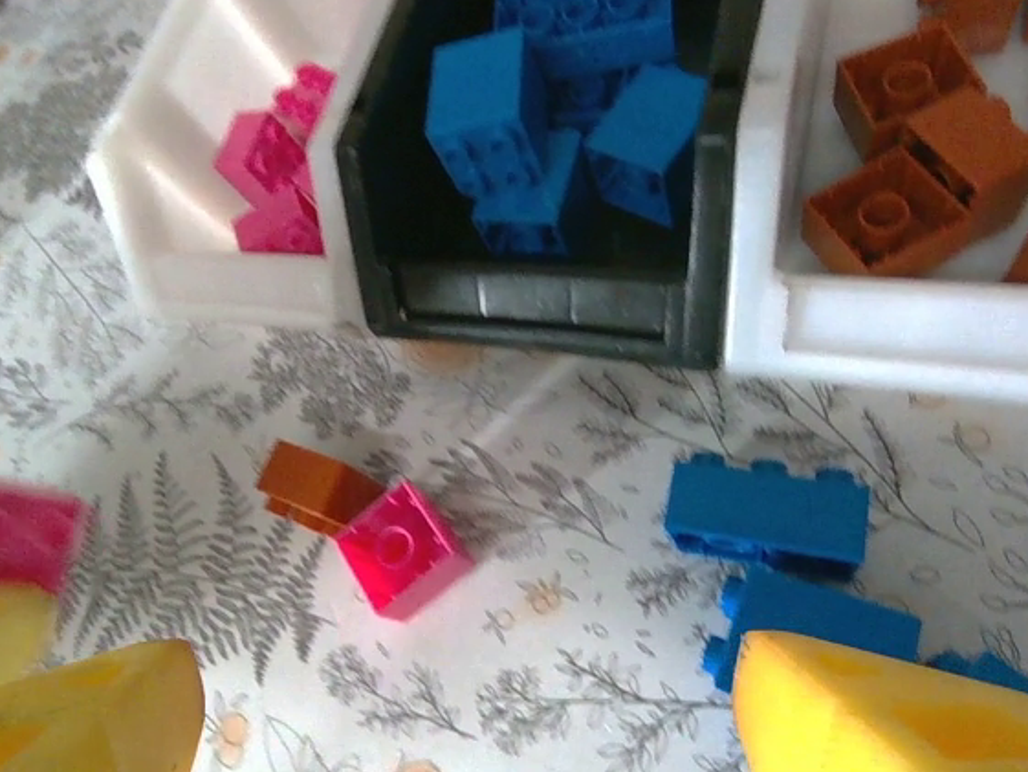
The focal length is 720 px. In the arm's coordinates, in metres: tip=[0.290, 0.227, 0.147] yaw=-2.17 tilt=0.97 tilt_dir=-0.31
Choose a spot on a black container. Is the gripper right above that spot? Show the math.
Black container: pixel (644, 296)
Going straight down, the gripper lands at: (646, 719)
Gap right in the image: about 0.022 m
Gap up in the image: about 0.110 m
Image right, in the arm's axes = (cos(yaw), sin(yaw)) = (cos(-2.17), sin(-2.17)) = (-0.564, -0.826)
Image up, in the arm's axes = (-sin(yaw), cos(yaw)) = (0.826, -0.564)
Move = gap right * image right + gap up * image up = 0.022 * (-0.564, -0.826) + 0.110 * (0.826, -0.564) = (0.078, -0.080) m
Target = tip + move = (0.290, 0.227) + (0.078, -0.080) = (0.368, 0.147) m
Distance to move = sqrt(0.078^2 + (-0.080)^2) = 0.112 m
Lined up (within 0.02 m)? 0.112 >= 0.02, so no
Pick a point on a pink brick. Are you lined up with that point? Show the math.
Pink brick: pixel (404, 552)
Going straight down, the gripper lands at: (646, 719)
Gap right in the image: about -0.066 m
Gap up in the image: about 0.051 m
Image right, in the arm's axes = (cos(yaw), sin(yaw)) = (cos(-2.17), sin(-2.17)) = (-0.564, -0.826)
Image up, in the arm's axes = (-sin(yaw), cos(yaw)) = (0.826, -0.564)
Move = gap right * image right + gap up * image up = -0.066 * (-0.564, -0.826) + 0.051 * (0.826, -0.564) = (0.079, 0.026) m
Target = tip + move = (0.290, 0.227) + (0.079, 0.026) = (0.369, 0.253) m
Distance to move = sqrt(0.079^2 + 0.026^2) = 0.083 m
Lined up (within 0.02 m)? 0.083 >= 0.02, so no
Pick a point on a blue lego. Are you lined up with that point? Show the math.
Blue lego: pixel (640, 145)
Going straight down, the gripper lands at: (646, 719)
Gap right in the image: about 0.027 m
Gap up in the image: about 0.171 m
Image right, in the arm's axes = (cos(yaw), sin(yaw)) = (cos(-2.17), sin(-2.17)) = (-0.564, -0.826)
Image up, in the arm's axes = (-sin(yaw), cos(yaw)) = (0.826, -0.564)
Move = gap right * image right + gap up * image up = 0.027 * (-0.564, -0.826) + 0.171 * (0.826, -0.564) = (0.126, -0.119) m
Target = tip + move = (0.290, 0.227) + (0.126, -0.119) = (0.416, 0.108) m
Distance to move = sqrt(0.126^2 + (-0.119)^2) = 0.173 m
Lined up (within 0.02 m)? 0.173 >= 0.02, so no
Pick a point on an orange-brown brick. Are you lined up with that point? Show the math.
Orange-brown brick: pixel (317, 492)
Going straight down, the gripper lands at: (646, 719)
Gap right in the image: about -0.092 m
Gap up in the image: about 0.071 m
Image right, in the arm's axes = (cos(yaw), sin(yaw)) = (cos(-2.17), sin(-2.17)) = (-0.564, -0.826)
Image up, in the arm's axes = (-sin(yaw), cos(yaw)) = (0.826, -0.564)
Move = gap right * image right + gap up * image up = -0.092 * (-0.564, -0.826) + 0.071 * (0.826, -0.564) = (0.111, 0.036) m
Target = tip + move = (0.290, 0.227) + (0.111, 0.036) = (0.401, 0.263) m
Distance to move = sqrt(0.111^2 + 0.036^2) = 0.117 m
Lined up (within 0.02 m)? 0.117 >= 0.02, so no
